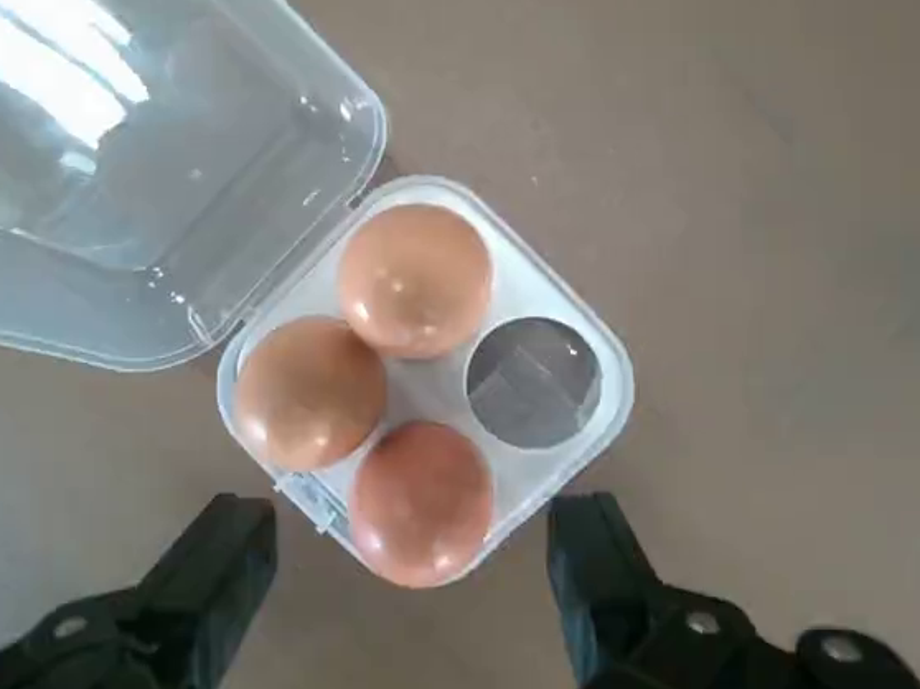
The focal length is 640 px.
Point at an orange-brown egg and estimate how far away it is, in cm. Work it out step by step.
Position in the image: (421, 501)
Endpoints: (393, 580), (450, 427)
Span in the image = √((450 - 393)² + (580 - 427)²) = 163 px
True span ≈ 4.5 cm
Distance = focal length · true span / span in the image = 640 · 4.5 / 163 = 17.7 cm
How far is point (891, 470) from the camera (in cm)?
22.3
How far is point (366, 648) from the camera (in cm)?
23.6
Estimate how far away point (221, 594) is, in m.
0.100
